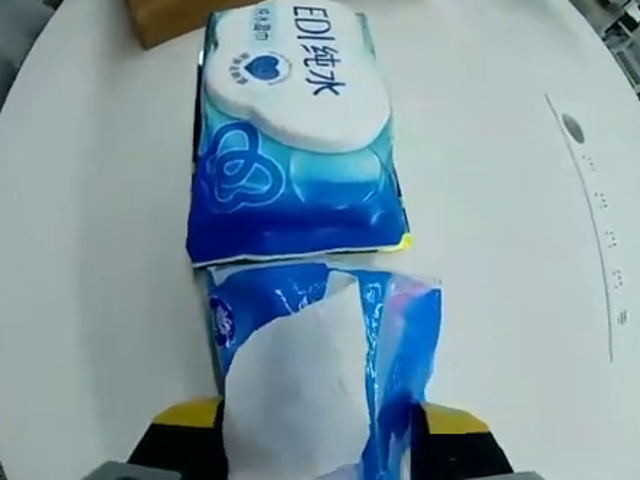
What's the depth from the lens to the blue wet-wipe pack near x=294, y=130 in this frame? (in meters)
~0.101 m.
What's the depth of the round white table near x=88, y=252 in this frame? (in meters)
~0.141 m.
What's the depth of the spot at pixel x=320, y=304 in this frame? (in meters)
~0.078 m.
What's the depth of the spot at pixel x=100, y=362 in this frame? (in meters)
~0.128 m.
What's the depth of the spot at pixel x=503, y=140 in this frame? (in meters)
~0.207 m.
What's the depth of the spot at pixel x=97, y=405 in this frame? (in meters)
~0.121 m.
